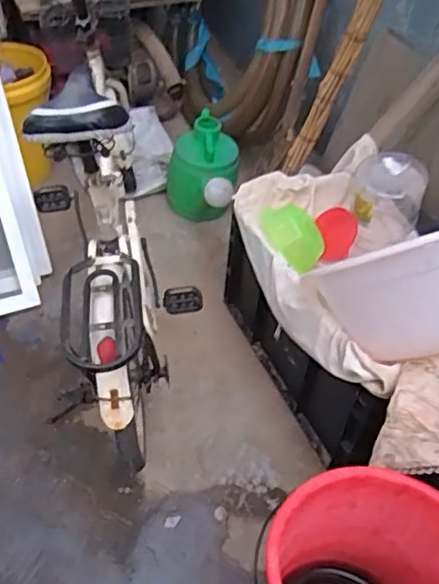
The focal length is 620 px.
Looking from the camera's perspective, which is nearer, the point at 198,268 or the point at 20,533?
the point at 20,533

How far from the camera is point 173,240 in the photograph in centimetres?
184.6

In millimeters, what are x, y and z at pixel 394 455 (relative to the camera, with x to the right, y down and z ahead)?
(278, 265, 1052)

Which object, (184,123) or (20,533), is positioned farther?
(184,123)

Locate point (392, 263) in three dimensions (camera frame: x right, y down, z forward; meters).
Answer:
(0.290, -0.048, 1.119)

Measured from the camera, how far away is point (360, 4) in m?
1.434

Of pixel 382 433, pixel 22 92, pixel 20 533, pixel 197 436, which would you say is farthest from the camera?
pixel 22 92

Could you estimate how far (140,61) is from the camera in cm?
222.6

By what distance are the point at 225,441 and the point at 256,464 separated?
86 millimetres

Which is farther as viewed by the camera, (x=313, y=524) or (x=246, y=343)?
(x=246, y=343)

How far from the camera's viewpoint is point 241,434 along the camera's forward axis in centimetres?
141.6

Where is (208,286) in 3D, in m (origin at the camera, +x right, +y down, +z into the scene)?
(-0.034, -0.013, 1.736)

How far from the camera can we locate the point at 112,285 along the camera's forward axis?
111.0 centimetres

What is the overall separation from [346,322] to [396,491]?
12.14 inches

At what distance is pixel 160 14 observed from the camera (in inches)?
90.09

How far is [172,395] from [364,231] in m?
0.589

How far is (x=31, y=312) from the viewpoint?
5.372ft

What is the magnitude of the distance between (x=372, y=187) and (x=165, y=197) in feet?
2.468

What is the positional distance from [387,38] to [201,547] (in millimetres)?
1364

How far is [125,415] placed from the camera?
3.412 feet

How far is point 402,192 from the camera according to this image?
55.69 inches

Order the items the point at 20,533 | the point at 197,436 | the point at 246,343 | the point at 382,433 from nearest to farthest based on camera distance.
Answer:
the point at 382,433 → the point at 20,533 → the point at 197,436 → the point at 246,343

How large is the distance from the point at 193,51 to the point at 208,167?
83.8 cm
